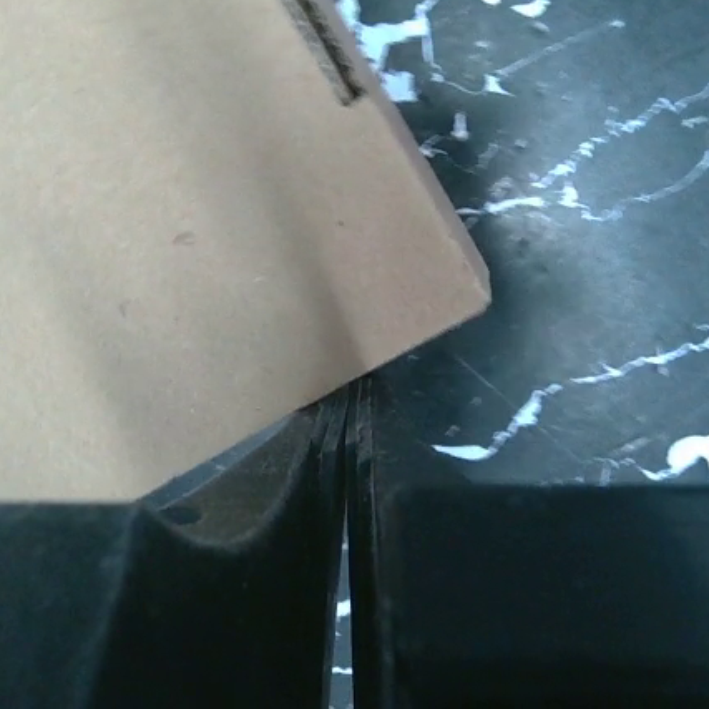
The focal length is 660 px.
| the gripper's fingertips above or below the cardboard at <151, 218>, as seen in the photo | below |
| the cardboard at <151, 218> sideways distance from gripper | left by 3 cm |
